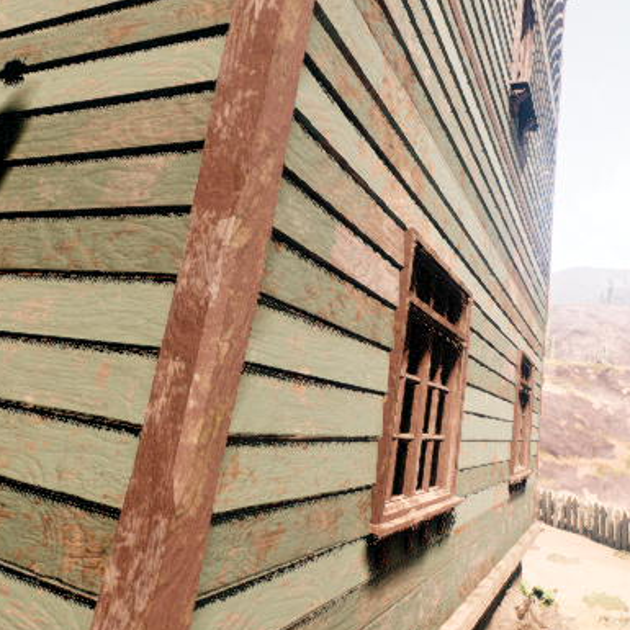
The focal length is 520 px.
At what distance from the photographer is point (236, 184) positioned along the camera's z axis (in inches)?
60.2

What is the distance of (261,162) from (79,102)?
34.8 inches

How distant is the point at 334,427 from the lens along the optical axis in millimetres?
2125

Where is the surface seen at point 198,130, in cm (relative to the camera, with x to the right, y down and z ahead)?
(-35, -58, 167)

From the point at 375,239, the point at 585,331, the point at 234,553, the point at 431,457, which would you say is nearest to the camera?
the point at 234,553

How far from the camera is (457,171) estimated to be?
11.6 ft

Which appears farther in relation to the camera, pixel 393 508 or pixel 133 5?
pixel 393 508

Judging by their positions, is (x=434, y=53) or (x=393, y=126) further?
(x=434, y=53)

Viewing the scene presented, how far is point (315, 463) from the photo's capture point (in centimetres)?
202

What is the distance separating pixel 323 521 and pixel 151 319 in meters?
1.07

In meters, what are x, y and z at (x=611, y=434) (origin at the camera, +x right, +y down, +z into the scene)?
(14.87, 5.98, 24.85)

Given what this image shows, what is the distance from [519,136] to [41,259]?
5.16 metres

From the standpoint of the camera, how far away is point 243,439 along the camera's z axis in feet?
5.40

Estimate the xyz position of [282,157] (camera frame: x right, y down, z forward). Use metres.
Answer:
(-0.10, -0.50, 1.67)

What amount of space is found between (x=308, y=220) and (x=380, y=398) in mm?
1058

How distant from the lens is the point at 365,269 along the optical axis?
2301 mm

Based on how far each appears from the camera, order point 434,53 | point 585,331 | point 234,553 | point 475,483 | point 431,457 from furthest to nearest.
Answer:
point 585,331 > point 475,483 > point 431,457 > point 434,53 > point 234,553

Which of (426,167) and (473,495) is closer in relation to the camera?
(426,167)

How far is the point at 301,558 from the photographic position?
1.96 meters

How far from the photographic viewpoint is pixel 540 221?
752 centimetres

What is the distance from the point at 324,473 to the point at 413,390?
1.25 metres

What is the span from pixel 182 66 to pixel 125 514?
139 centimetres

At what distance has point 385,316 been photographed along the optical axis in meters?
2.54
